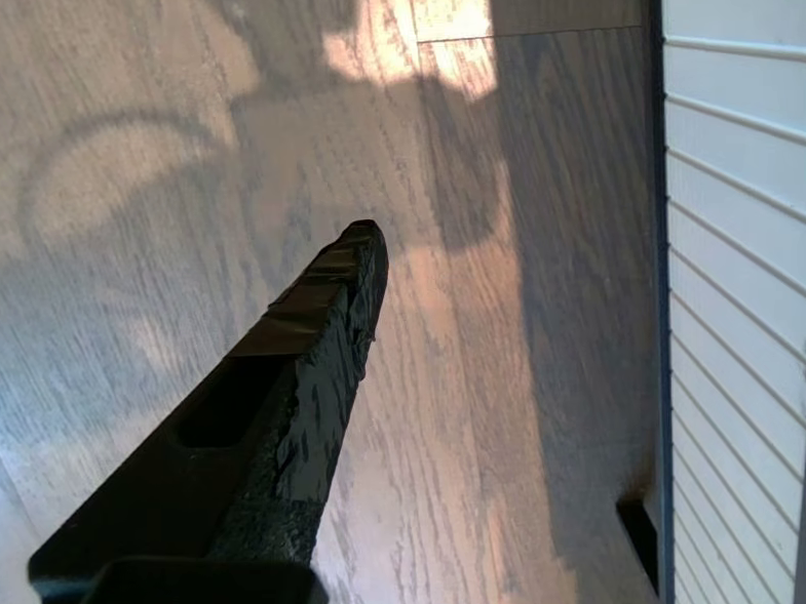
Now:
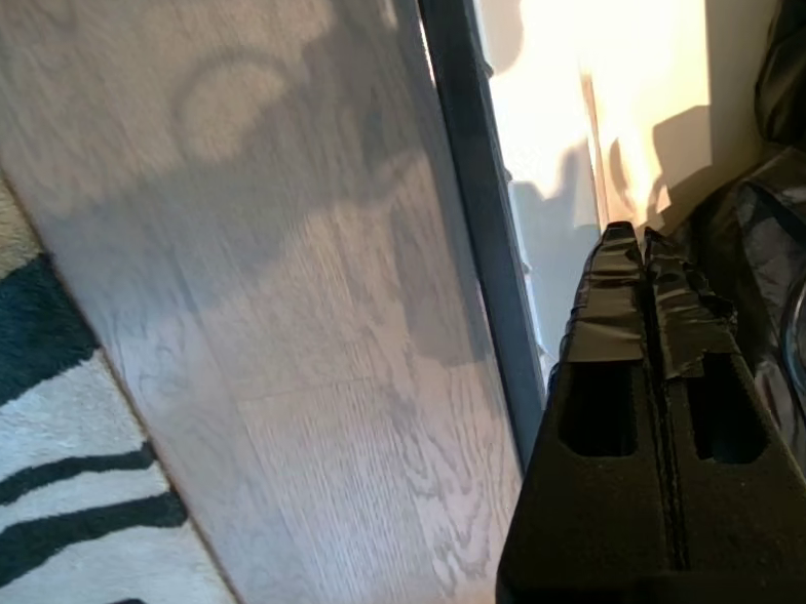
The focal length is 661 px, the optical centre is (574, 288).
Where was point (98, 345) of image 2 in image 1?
out of view
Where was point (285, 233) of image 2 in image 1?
[159, 370]
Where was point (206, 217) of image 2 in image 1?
[29, 350]
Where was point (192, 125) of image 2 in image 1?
[3, 213]
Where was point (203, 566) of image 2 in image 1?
out of view
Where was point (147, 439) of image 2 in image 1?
out of view
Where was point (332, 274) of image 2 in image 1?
hidden
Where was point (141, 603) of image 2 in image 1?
out of view
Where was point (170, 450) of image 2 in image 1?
out of view
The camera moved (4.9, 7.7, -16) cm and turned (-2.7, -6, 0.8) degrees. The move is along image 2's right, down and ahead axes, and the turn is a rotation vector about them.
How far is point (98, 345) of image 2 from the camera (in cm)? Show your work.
Same point in image 1: out of view, so can't triangulate
Depth by eye ≈ 55.8 cm
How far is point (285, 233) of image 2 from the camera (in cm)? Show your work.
Same point in image 1: (159, 370)
Lens distortion: small
Corrected for the turn = (159, 370) rotated by (2.7, 6, -0.8) degrees = (252, 340)
Shift in y = 340 − 233 = 107 px
Pixels from centre = 340 − 288 = 52 px
Depth = (focal length × move down − pixels from centre × move ahead) ÷ shift = (661 × 7.7 − 52 × (-16)) ÷ 107 = (5089.7 − (-832)) ÷ 107 = 5921.7 ÷ 107 = 55.3 cm
